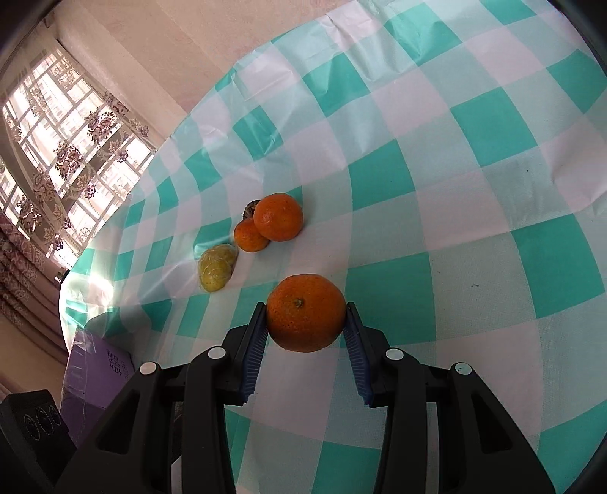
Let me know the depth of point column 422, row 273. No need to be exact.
12 centimeters
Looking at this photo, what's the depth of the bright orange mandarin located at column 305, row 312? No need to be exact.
10 centimeters
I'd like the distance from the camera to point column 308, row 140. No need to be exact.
23 centimeters
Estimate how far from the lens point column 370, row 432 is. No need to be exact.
9 centimeters
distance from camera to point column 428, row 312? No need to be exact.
11 centimeters
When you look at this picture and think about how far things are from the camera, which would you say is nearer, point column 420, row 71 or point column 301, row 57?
point column 420, row 71
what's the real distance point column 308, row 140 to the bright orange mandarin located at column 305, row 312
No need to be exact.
19 centimeters
